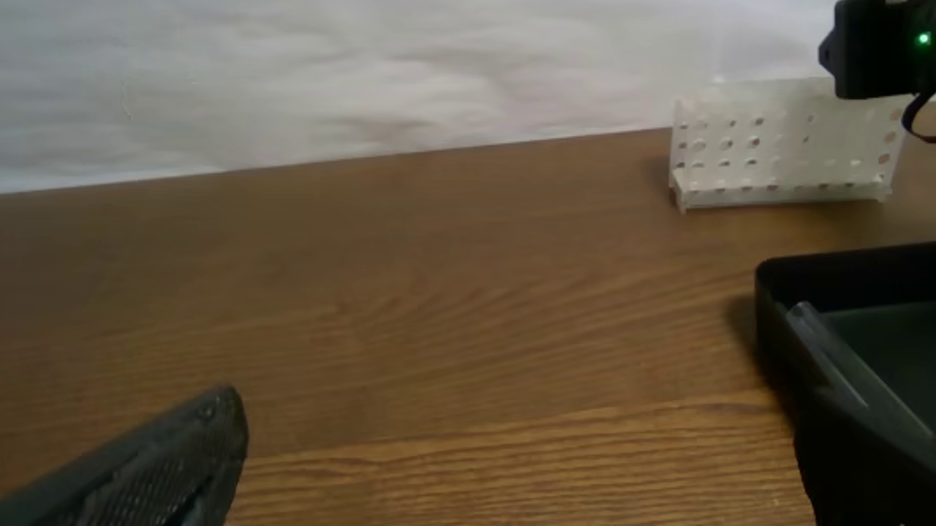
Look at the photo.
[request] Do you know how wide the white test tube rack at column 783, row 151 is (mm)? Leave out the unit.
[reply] 107
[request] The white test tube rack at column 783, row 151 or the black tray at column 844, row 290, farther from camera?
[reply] white test tube rack
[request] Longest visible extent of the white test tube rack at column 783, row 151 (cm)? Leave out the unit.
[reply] 19.0
